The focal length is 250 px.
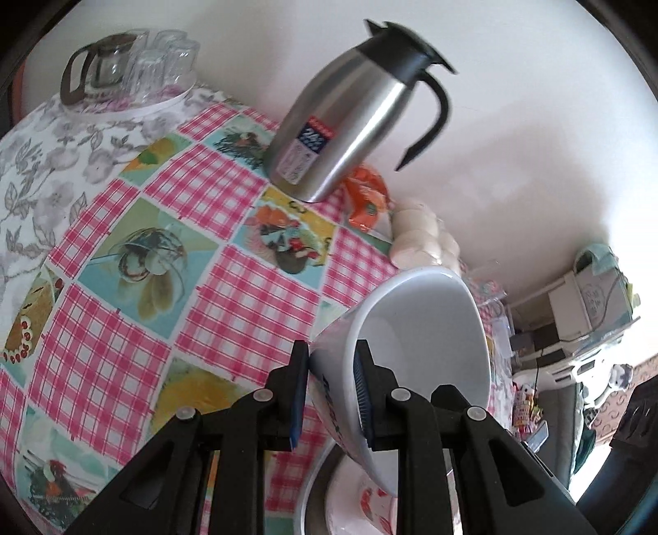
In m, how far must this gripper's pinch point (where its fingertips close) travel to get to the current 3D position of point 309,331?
0.14

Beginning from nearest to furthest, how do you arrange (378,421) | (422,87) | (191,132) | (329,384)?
(378,421), (329,384), (191,132), (422,87)

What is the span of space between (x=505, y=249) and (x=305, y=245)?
23.13 inches

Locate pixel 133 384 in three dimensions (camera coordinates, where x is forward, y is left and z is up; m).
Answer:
(0.152, 0.162, -0.085)

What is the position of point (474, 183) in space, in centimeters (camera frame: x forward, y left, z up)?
(46.1, -32.5, 22.1)

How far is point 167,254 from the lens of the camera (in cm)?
21.3

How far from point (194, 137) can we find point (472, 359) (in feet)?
1.35

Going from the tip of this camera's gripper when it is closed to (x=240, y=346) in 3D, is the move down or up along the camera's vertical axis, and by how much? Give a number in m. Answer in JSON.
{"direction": "down", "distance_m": 0.025}

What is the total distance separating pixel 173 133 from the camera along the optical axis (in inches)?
10.38

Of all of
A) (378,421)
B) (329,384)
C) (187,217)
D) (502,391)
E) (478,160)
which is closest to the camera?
(378,421)

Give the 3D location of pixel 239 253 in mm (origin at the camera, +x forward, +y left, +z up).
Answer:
(260, 96, 32)

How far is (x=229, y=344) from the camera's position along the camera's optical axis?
21.7 centimetres

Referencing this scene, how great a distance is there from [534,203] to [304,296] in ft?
1.94

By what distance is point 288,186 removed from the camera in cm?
32.7

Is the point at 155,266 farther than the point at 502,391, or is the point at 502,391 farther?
the point at 502,391

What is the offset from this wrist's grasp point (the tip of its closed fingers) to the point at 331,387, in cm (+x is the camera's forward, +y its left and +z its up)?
(-4.2, -0.1, -0.4)

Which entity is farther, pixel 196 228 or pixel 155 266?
pixel 196 228

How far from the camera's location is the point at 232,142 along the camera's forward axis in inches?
12.54

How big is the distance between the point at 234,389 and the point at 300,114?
0.31 m

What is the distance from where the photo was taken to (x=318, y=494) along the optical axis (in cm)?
14.6

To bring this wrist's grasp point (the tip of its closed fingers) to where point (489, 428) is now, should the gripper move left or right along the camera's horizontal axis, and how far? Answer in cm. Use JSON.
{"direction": "right", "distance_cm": 5.0}

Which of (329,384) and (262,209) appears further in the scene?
(262,209)

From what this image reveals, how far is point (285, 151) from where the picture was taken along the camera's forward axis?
11.46 inches

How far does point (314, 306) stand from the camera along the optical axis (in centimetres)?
28.8

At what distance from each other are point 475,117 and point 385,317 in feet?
1.49

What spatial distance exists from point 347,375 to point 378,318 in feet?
0.30

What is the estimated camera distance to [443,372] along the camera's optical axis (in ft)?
0.50
